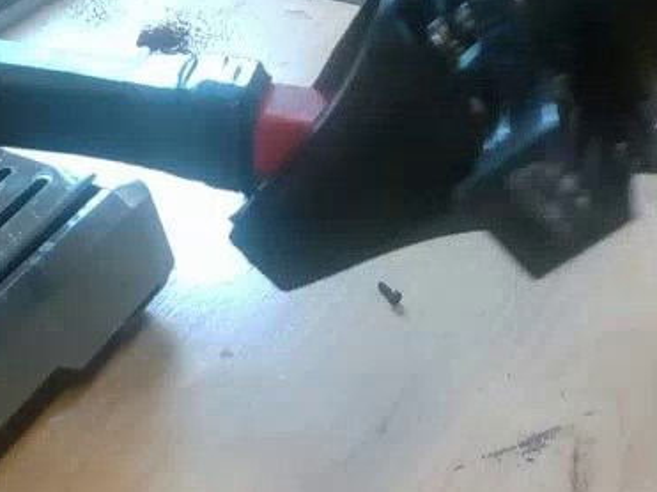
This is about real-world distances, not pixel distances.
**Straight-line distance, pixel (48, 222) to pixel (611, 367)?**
Around 225 mm, point to point.

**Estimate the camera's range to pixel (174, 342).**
It's about 425 mm away.

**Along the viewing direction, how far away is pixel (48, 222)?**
Its depth is about 385 mm.

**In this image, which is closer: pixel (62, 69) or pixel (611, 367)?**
Pixel (62, 69) is in front.

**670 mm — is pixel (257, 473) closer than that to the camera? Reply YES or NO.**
YES

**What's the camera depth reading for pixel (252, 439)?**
The camera is 386 mm from pixel (252, 439).

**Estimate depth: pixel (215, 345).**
The depth is 426 mm.

